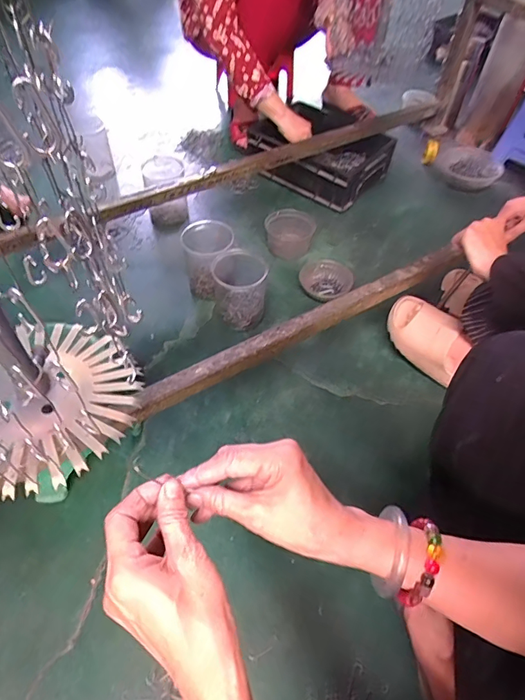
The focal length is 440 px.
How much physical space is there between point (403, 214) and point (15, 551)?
112.5cm

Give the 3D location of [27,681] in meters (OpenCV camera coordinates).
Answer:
(-0.296, 0.417, 0.557)

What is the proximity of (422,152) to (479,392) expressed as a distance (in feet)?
3.64

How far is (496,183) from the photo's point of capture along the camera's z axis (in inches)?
50.93

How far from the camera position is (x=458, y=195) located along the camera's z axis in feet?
4.08

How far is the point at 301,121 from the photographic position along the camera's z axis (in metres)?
1.19

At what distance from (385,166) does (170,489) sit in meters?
1.15

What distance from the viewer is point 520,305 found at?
0.62 m

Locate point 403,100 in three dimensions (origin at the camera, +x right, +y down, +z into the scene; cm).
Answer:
(45.6, -80.5, 143.1)

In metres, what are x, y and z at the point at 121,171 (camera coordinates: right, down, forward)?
(-0.410, -0.521, 1.293)

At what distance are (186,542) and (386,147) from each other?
1.23m

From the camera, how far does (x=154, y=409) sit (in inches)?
24.66

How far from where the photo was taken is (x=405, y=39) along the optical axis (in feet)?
3.06

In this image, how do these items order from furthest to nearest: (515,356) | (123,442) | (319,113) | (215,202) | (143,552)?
1. (319,113)
2. (215,202)
3. (123,442)
4. (515,356)
5. (143,552)

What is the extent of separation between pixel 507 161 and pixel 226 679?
1.45 m

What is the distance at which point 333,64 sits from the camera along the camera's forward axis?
1.05 metres

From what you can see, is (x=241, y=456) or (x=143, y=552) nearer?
(x=143, y=552)

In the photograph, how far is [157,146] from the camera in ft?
4.43

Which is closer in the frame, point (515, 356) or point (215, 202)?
point (515, 356)

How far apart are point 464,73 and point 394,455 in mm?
1179

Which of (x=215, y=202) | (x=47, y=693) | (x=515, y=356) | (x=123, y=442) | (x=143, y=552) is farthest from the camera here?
(x=215, y=202)

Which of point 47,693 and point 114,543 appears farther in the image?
point 47,693

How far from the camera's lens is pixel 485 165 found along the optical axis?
1.29 meters
